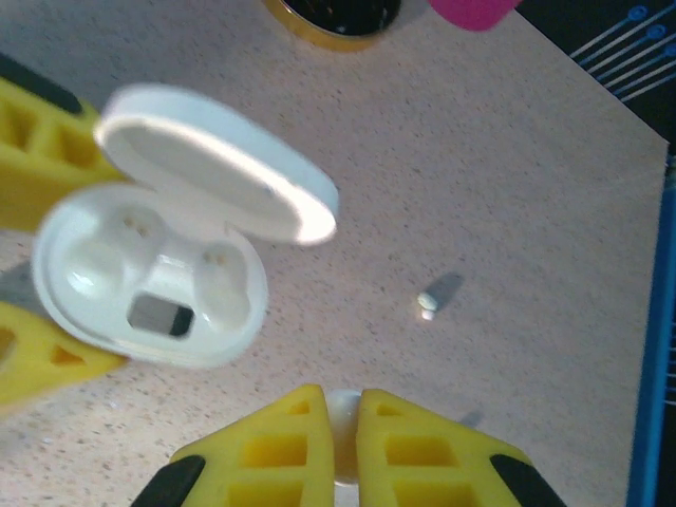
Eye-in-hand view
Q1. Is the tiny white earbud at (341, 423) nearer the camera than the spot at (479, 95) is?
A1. yep

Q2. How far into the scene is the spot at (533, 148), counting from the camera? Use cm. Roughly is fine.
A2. about 50 centimetres

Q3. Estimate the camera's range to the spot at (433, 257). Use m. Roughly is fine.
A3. about 0.41 metres

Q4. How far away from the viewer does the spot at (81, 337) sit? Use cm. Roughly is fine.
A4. about 9 centimetres

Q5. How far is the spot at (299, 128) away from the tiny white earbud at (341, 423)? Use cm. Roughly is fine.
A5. about 33 centimetres

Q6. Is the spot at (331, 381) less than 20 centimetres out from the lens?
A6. nope

